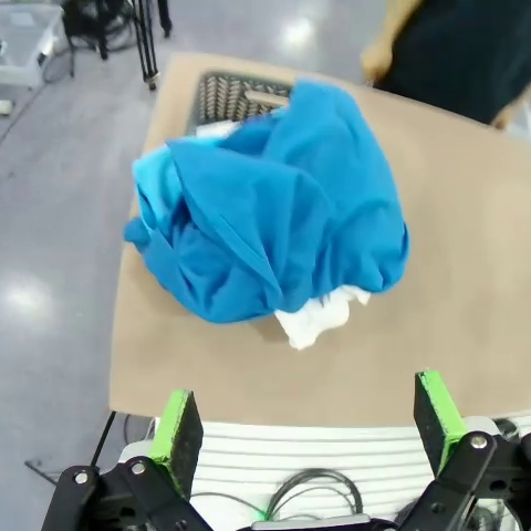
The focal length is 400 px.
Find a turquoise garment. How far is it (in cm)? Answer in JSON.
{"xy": [274, 215], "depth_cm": 31.8}
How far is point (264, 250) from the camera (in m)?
0.330
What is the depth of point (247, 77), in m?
0.502
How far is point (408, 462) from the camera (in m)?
0.767
